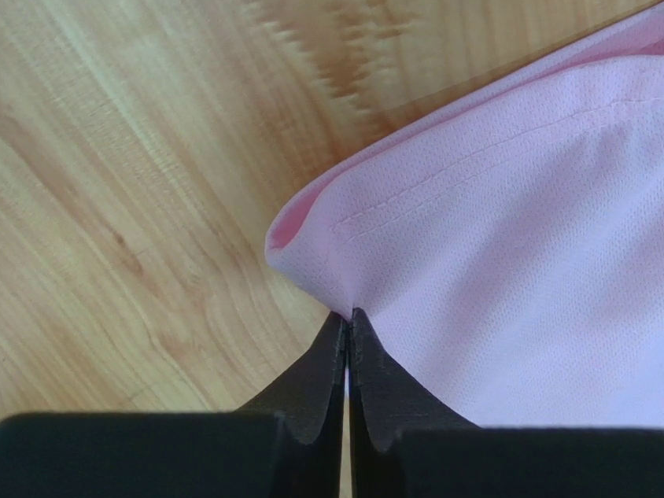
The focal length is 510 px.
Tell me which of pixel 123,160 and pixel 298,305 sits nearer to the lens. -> pixel 123,160
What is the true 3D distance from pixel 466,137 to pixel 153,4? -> 0.085 m
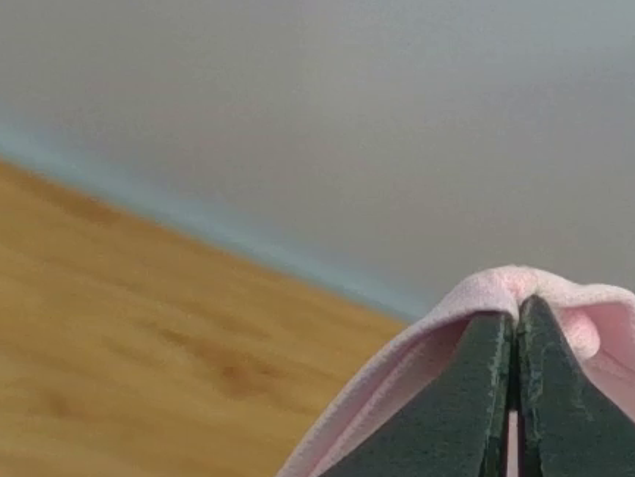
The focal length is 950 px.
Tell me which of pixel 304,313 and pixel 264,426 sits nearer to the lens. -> pixel 264,426
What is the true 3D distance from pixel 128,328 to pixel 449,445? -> 0.838 m
